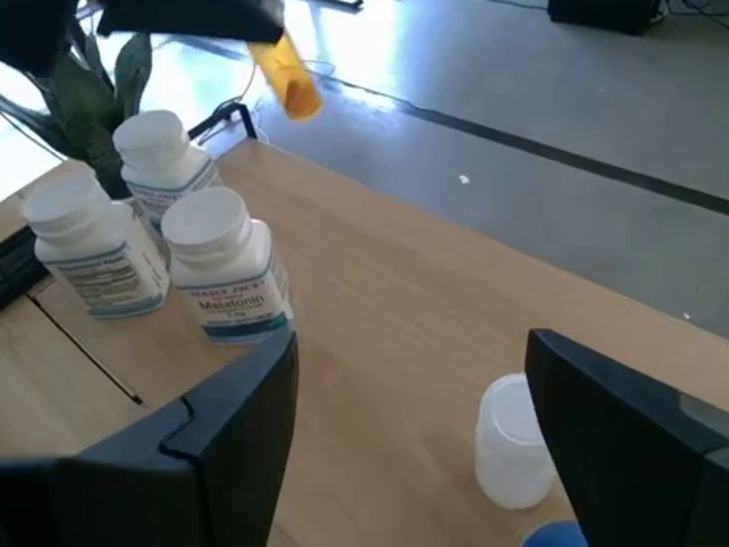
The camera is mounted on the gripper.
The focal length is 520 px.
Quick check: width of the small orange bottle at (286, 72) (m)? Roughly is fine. approx. 0.02 m
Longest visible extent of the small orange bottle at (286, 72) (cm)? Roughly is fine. approx. 4 cm
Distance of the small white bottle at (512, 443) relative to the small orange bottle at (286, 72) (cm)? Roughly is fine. approx. 21 cm
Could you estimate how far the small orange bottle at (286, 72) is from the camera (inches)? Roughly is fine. approx. 11 in
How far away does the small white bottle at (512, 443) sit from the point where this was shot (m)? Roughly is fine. approx. 0.17 m
